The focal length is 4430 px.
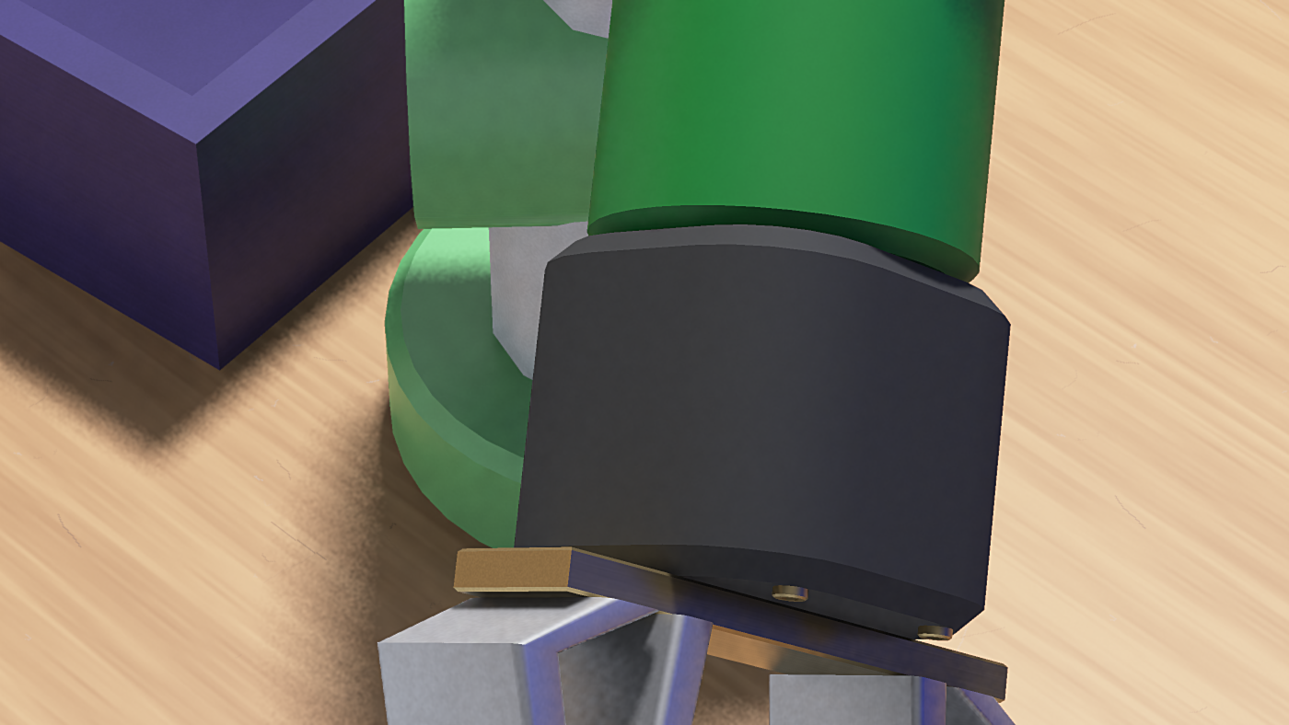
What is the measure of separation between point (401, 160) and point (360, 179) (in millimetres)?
16

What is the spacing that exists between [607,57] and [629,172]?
0.083 feet

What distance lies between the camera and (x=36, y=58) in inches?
41.20

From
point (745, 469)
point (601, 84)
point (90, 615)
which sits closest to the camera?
point (745, 469)

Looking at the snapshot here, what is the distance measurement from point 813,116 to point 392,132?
0.478 metres

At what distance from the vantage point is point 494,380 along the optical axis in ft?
3.368

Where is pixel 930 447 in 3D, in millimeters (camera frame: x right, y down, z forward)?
(40, 12, 626)

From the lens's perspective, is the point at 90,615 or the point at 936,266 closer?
the point at 936,266

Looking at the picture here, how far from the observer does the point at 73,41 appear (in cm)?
104.9

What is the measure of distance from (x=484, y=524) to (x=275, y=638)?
55 millimetres

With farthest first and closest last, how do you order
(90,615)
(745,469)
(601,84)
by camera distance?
(90,615)
(601,84)
(745,469)

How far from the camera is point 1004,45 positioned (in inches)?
45.67

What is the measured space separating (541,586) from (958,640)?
1.412ft

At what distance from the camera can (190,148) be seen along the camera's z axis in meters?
1.026

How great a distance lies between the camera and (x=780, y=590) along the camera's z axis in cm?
61.0

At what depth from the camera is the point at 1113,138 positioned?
1135 millimetres

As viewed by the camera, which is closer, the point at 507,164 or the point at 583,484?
the point at 583,484

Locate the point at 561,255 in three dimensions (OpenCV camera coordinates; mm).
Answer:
(-12, -15, 636)

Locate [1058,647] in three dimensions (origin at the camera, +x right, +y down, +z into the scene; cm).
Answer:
(9.5, 6.5, 101.5)

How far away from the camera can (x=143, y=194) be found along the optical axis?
1052 mm

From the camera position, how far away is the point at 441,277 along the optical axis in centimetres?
105.1

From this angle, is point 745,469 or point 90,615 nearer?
point 745,469

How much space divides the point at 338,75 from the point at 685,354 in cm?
45.8
